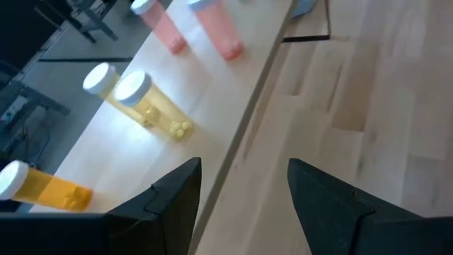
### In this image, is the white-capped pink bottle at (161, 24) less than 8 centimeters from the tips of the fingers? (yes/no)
No.

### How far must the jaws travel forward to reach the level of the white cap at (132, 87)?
49 millimeters more.

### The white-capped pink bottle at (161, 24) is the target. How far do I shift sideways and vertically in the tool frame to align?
It's 80 millimeters to the left and 77 millimeters up.

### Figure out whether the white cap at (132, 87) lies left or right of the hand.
For the white cap at (132, 87), it's left.

